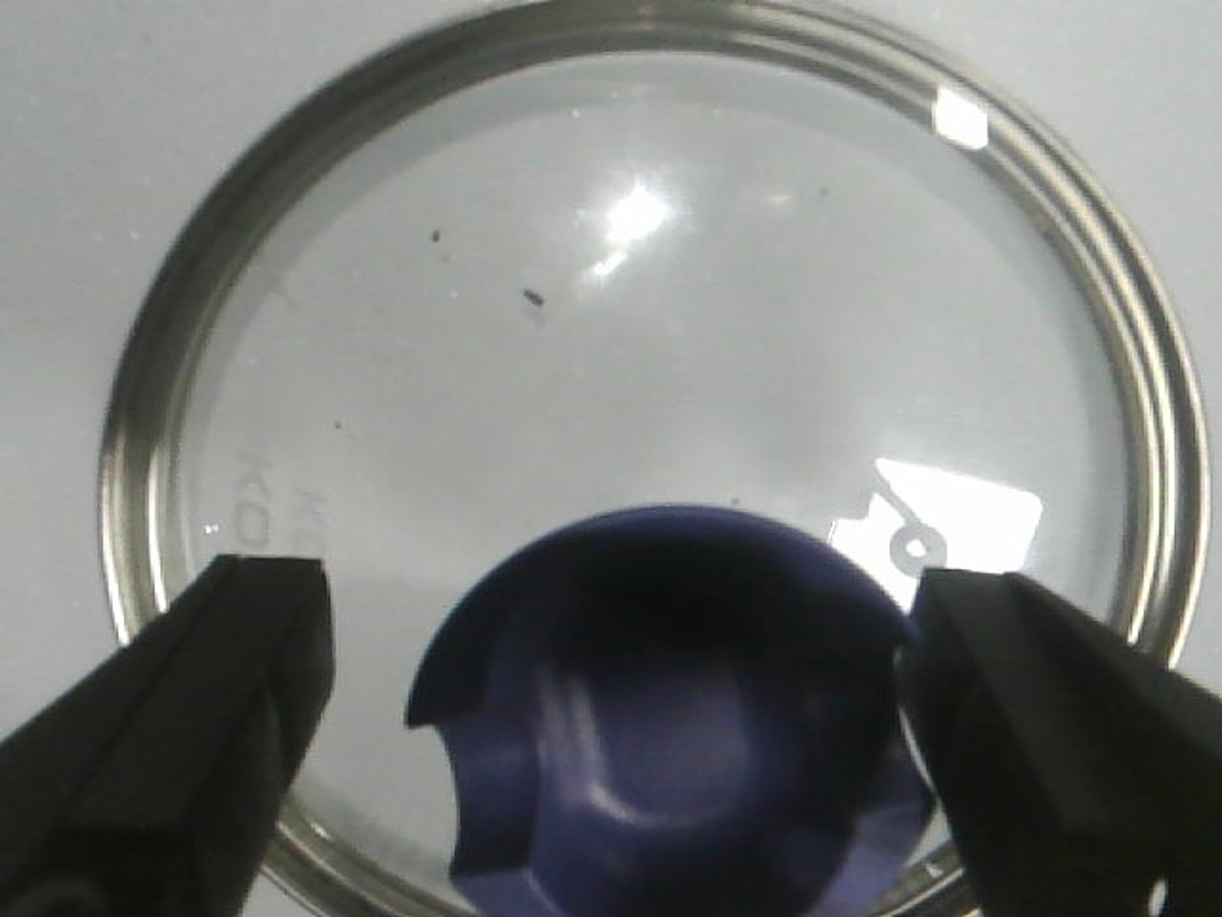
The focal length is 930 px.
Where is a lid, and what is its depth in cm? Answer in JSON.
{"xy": [579, 258], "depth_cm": 14.9}
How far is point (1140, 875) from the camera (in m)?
0.069
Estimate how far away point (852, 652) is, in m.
0.106
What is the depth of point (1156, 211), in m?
0.148
